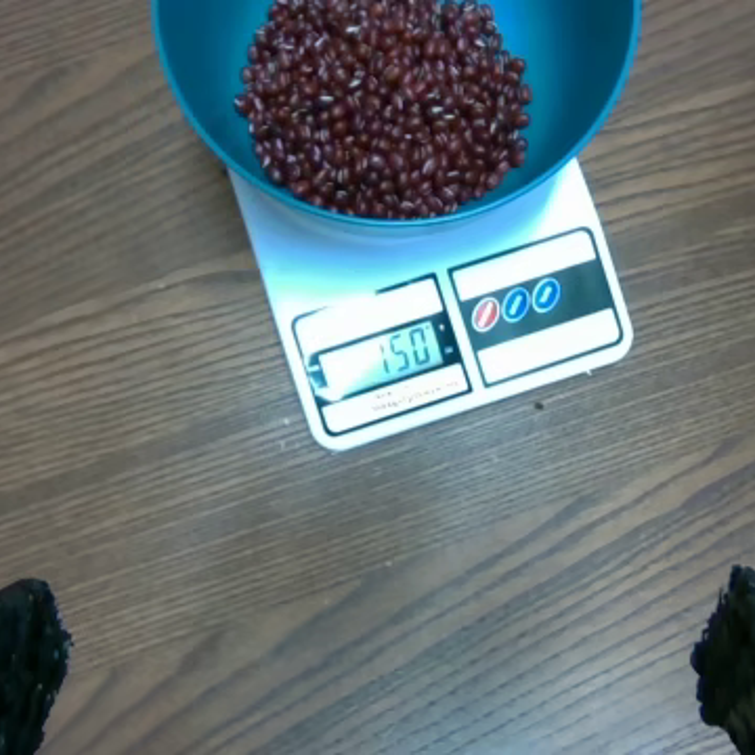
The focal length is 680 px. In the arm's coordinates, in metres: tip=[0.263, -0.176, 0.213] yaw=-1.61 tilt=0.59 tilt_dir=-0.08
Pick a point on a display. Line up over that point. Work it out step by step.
Display: at (397, 355)
Going straight down, the gripper lands at: (378, 517)
Gap right in the image ≈ 0.008 m
Gap up in the image ≈ 0.071 m
Image right, in the arm's axes = (cos(yaw), sin(yaw)) = (cos(-1.61), sin(-1.61)) = (-0.039, -0.999)
Image up, in the arm's axes = (-sin(yaw), cos(yaw)) = (0.999, -0.039)
Move = gap right · image right + gap up · image up = 0.008 · (-0.039, -0.999) + 0.071 · (0.999, -0.039) = (0.071, -0.011) m
New position = tip + move = (0.263, -0.176) + (0.071, -0.011) = (0.334, -0.187) m
Distance to move = √(0.071² + (-0.011)²) = 0.072 m
Lined up before moving (within 0.02 m)? 0.072 ≥ 0.02, so no
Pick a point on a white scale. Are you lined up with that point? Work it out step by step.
White scale: at (439, 317)
Going straight down, the gripper lands at: (378, 517)
Gap right in the image ≈ 0.027 m
Gap up in the image ≈ 0.088 m
Image right, in the arm's axes = (cos(yaw), sin(yaw)) = (cos(-1.61), sin(-1.61)) = (-0.039, -0.999)
Image up, in the arm's axes = (-sin(yaw), cos(yaw)) = (0.999, -0.039)
Move = gap right · image right + gap up · image up = 0.027 · (-0.039, -0.999) + 0.088 · (0.999, -0.039) = (0.087, -0.030) m
New position = tip + move = (0.263, -0.176) + (0.087, -0.030) = (0.350, -0.206) m
Distance to move = √(0.087² + (-0.030)²) = 0.092 m
Lined up (within 0.02 m)? 0.092 ≥ 0.02, so no
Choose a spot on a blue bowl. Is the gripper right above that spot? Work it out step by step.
Blue bowl: at (573, 34)
Going straight down, the gripper lands at: (378, 517)
Gap right in the image ≈ 0.075 m
Gap up in the image ≈ 0.194 m
Image right, in the arm's axes = (cos(yaw), sin(yaw)) = (cos(-1.61), sin(-1.61)) = (-0.039, -0.999)
Image up, in the arm's axes = (-sin(yaw), cos(yaw)) = (0.999, -0.039)
Move = gap right · image right + gap up · image up = 0.075 · (-0.039, -0.999) + 0.194 · (0.999, -0.039) = (0.191, -0.082) m
New position = tip + move = (0.263, -0.176) + (0.191, -0.082) = (0.454, -0.258) m
Distance to move = √(0.191² + (-0.082)²) = 0.208 m
Lined up (within 0.02 m)? 0.208 ≥ 0.02, so no
